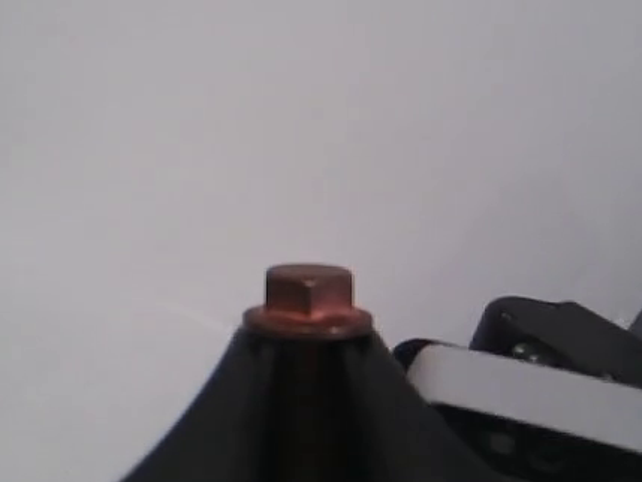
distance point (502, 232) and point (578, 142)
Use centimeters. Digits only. 10.3
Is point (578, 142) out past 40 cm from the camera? Yes
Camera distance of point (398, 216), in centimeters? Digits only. 68.1
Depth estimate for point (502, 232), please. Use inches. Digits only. 26.7
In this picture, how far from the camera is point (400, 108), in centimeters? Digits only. 64.5
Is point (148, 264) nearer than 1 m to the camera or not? Yes
